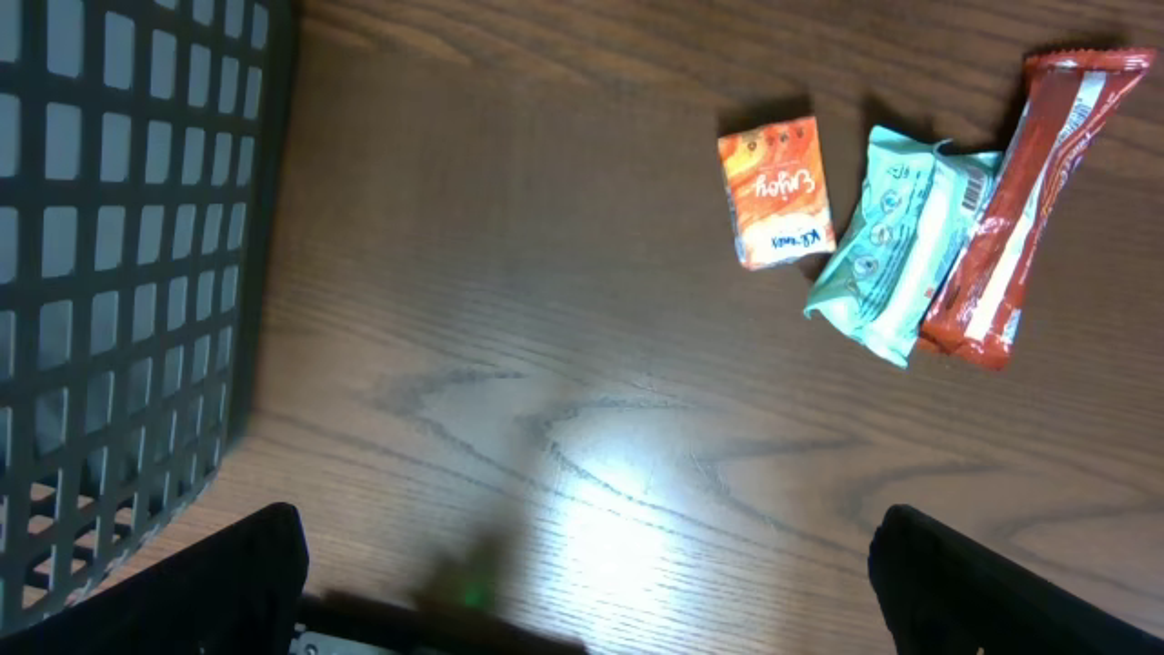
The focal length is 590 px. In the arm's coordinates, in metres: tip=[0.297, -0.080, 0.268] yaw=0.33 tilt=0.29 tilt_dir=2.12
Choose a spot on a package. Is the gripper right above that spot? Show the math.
Package: at (928, 188)
Spot straight below the gripper: (613, 306)
Offset right in the picture ~ 0.171 m
Offset up in the picture ~ 0.074 m
Picture right, in the arm's axes = (cos(yaw), sin(yaw)) = (cos(0.33), sin(0.33)) = (0.946, 0.324)
Picture up, in the arm's axes = (-sin(yaw), cos(yaw)) = (-0.324, 0.946)
Move = offset right * picture right + offset up * picture up = 0.171 * (0.946, 0.324) + 0.074 * (-0.324, 0.946) = (0.138, 0.125) m
New position = tip + move = (0.297, -0.080) + (0.138, 0.125) = (0.435, 0.045) m
Length of the move = sqrt(0.138**2 + 0.125**2) = 0.186 m
Lined up (within 0.02 m)? 0.186 >= 0.02, so no
